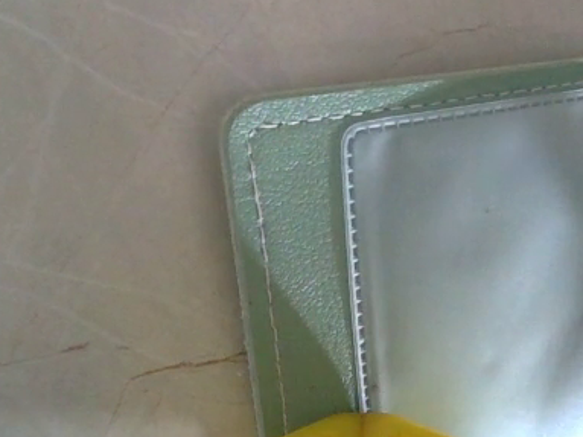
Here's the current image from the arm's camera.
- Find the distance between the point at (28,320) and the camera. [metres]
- 0.08 metres
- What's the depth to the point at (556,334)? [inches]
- 4 inches
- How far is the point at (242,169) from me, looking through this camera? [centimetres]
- 8 centimetres
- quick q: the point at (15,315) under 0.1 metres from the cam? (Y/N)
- Y
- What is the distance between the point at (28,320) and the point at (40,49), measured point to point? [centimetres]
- 3 centimetres
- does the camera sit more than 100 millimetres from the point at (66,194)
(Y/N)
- N
